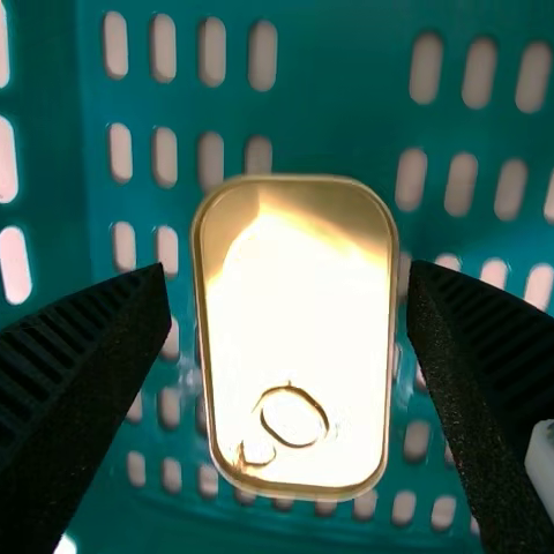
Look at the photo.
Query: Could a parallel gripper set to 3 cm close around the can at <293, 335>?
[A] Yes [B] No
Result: B
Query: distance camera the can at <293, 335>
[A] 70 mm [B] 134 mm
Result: B
